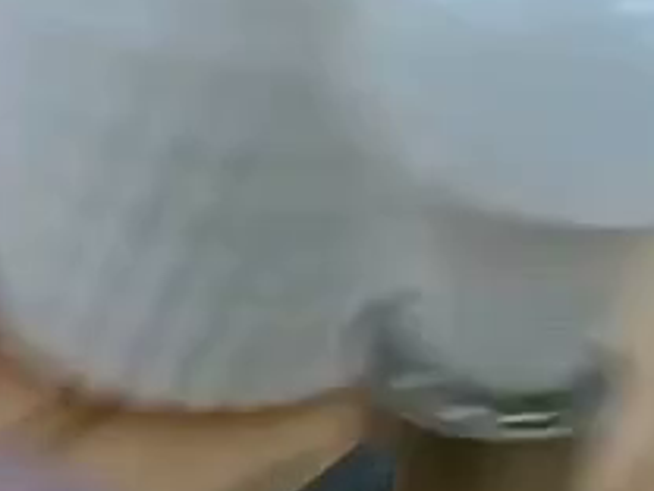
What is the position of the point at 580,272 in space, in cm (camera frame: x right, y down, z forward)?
(3.1, 0.3, 12.3)

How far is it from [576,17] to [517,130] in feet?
0.044

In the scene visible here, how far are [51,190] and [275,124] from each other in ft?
0.168

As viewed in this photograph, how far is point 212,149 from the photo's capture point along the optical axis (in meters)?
0.208

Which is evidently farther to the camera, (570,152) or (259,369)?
(259,369)

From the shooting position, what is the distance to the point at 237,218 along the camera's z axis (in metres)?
0.217

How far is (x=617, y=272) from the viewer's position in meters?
0.127

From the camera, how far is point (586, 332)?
0.135 m

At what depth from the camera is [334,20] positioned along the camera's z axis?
19.6cm

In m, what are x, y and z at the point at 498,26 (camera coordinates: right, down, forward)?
(0.018, -0.023, 0.107)

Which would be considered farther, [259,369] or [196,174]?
[259,369]

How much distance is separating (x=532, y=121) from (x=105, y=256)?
135mm

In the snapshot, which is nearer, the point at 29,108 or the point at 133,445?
the point at 29,108

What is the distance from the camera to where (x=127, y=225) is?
21.8 cm

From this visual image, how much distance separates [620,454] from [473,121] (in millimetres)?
169

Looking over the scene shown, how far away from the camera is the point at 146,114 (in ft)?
0.671

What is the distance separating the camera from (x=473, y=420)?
13.9cm
